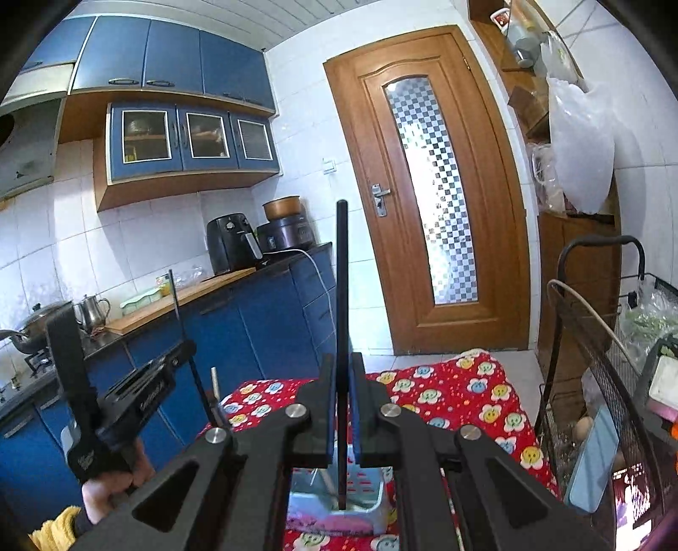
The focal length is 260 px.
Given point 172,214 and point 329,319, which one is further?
point 329,319

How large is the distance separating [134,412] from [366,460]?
0.153 m

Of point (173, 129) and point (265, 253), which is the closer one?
point (173, 129)

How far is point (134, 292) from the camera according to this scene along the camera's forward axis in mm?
960

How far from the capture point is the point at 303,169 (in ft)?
4.840

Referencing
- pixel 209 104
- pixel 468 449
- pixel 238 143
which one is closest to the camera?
pixel 468 449

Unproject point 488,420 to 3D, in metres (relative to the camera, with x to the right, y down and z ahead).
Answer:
(0.219, 0.185, 0.304)

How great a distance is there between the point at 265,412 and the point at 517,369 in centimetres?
129.5

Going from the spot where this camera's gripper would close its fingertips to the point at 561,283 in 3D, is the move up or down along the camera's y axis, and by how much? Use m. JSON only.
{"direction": "up", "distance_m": 0.054}

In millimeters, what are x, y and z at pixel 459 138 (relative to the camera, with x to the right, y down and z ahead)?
(605, -785, 1039)

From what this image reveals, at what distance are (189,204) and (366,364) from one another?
1473 mm

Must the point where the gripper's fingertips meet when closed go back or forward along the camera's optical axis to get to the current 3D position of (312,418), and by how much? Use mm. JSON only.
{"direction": "back", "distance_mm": 49}

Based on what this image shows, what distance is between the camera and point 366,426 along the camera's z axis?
0.076 m

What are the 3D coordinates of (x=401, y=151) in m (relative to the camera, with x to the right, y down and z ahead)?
(0.322, -0.747, 1.187)

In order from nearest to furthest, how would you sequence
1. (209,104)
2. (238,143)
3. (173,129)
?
(173,129)
(209,104)
(238,143)

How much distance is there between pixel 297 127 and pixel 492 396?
66.21 inches

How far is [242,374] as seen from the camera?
3.090 ft

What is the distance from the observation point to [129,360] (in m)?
0.552

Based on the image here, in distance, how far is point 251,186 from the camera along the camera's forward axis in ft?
5.469

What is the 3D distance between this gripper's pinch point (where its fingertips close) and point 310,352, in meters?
1.268

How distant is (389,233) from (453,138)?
637 millimetres

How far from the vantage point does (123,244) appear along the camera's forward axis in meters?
0.908

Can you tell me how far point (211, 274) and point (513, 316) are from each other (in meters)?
1.720

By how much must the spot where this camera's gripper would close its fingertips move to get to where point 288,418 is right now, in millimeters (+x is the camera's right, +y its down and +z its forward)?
(-18, 3, -54)

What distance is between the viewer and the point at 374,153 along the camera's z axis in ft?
4.089

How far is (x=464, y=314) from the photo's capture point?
134.1cm

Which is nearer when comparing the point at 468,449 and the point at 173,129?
the point at 468,449
